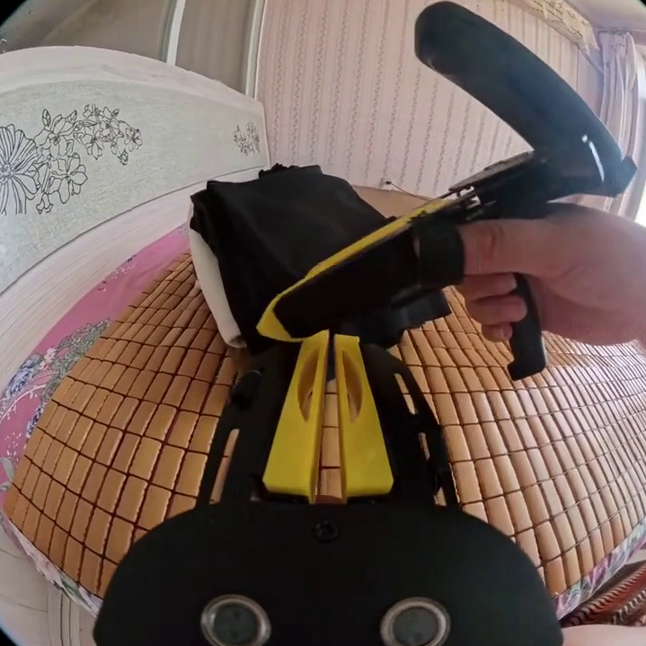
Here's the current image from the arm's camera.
* **viewer distance to point column 475, row 448:** 21.9 cm
* **point column 427, row 343 camera depth:** 35.1 cm
* **camera-to-point column 189, row 192 distance:** 77.0 cm
* **distance camera to point column 268, row 404:** 8.0 cm
* **point column 407, row 190 vs point column 212, row 254 closest:** point column 212, row 254
